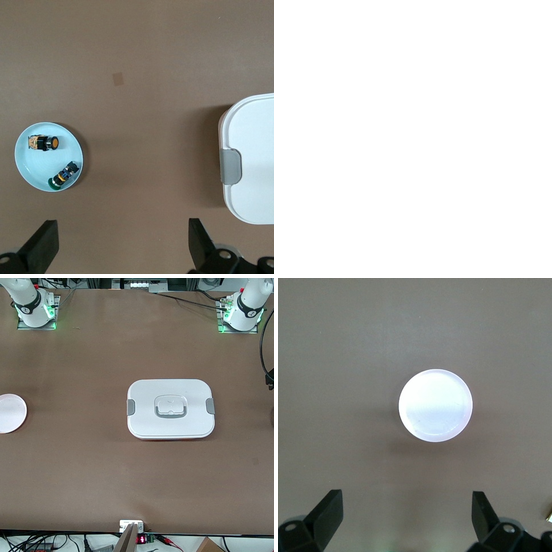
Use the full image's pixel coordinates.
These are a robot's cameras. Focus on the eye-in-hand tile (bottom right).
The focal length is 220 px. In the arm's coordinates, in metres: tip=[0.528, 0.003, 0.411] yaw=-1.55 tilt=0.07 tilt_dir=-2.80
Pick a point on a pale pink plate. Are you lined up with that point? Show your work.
Pale pink plate: pixel (435, 405)
Where the gripper would land: (414, 410)
Error right in the picture: about 0.055 m
Error up in the picture: about 0.012 m
Picture right, in the arm's axes = (cos(yaw), sin(yaw)) = (cos(-1.55), sin(-1.55)) = (0.021, -1.000)
Picture up, in the arm's axes = (-sin(yaw), cos(yaw)) = (1.000, 0.021)
Move = error right * picture right + error up * picture up = 0.055 * (0.021, -1.000) + 0.012 * (1.000, 0.021) = (0.013, -0.055) m
New position = tip + move = (0.528, 0.003) + (0.013, -0.055) = (0.541, -0.052) m
Distance to move = sqrt(0.013^2 + (-0.055)^2) = 0.057 m
Lined up (within 0.02 m)? 0.057 >= 0.02, so no
